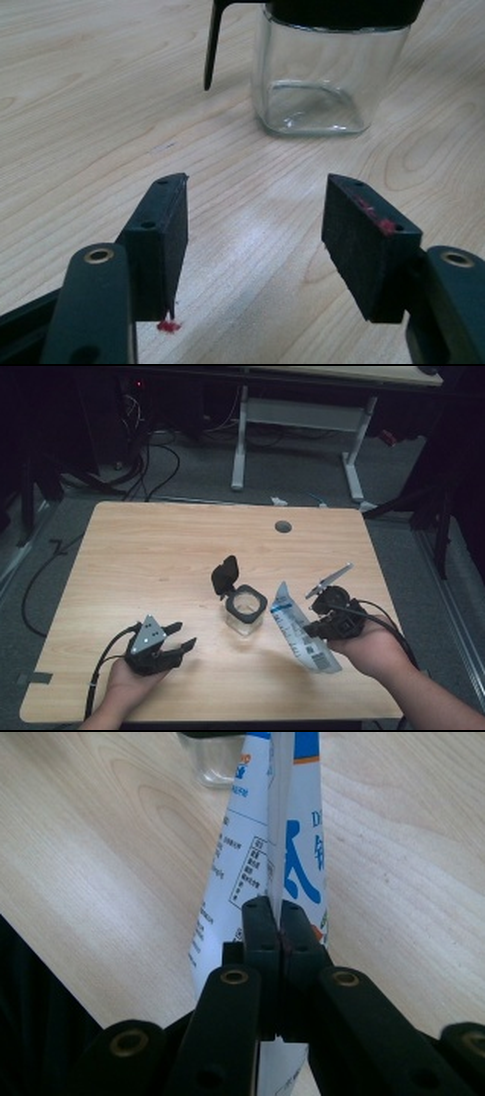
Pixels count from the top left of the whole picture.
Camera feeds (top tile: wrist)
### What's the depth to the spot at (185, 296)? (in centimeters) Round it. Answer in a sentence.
From where the picture was taken, the spot at (185, 296) is about 13 centimeters away.

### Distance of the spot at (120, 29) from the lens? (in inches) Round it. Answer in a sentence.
Seen from the camera, the spot at (120, 29) lies at a depth of 12 inches.

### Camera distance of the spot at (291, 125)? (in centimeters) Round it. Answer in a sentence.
The camera sees the spot at (291, 125) at a depth of 20 centimeters.

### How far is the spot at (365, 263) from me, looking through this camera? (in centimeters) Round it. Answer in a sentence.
In this image, the depth of the spot at (365, 263) is roughly 8 centimeters.

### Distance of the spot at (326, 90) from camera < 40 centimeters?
Yes

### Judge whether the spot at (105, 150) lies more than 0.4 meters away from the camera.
No

